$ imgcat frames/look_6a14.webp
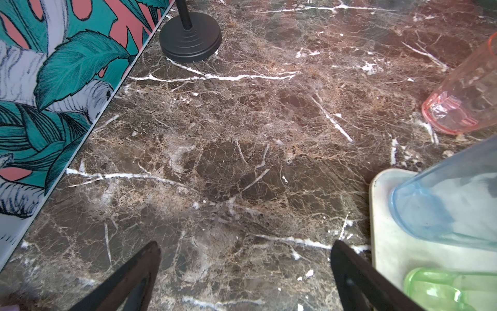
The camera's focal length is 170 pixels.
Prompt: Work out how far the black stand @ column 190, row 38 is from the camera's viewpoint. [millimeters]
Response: About 308 millimeters

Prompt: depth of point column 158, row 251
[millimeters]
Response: About 95 millimeters

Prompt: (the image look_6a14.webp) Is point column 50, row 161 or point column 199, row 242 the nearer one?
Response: Point column 199, row 242

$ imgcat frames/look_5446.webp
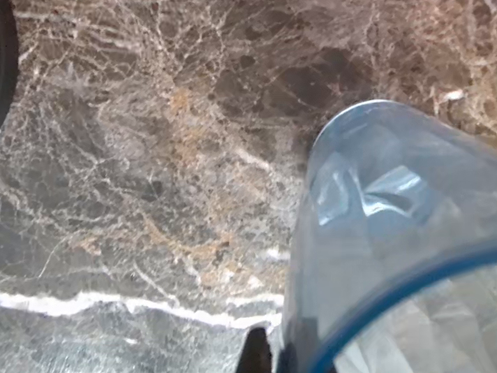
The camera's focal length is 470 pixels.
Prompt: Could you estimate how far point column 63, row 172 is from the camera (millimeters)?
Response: About 210 millimeters

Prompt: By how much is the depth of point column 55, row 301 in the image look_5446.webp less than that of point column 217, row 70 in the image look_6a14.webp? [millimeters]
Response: 77 millimeters

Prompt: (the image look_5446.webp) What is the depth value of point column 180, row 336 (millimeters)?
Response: About 230 millimeters

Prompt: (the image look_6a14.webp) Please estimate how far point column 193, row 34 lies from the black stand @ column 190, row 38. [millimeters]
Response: About 10 millimeters

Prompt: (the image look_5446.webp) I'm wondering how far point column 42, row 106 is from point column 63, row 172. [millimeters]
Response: About 28 millimeters

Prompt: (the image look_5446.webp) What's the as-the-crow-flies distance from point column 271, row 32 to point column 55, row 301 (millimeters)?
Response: About 144 millimeters

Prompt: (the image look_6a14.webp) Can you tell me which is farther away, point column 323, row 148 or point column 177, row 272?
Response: Point column 323, row 148

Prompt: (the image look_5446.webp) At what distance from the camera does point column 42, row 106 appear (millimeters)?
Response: About 203 millimeters

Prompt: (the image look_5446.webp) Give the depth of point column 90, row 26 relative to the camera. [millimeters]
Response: About 195 millimeters

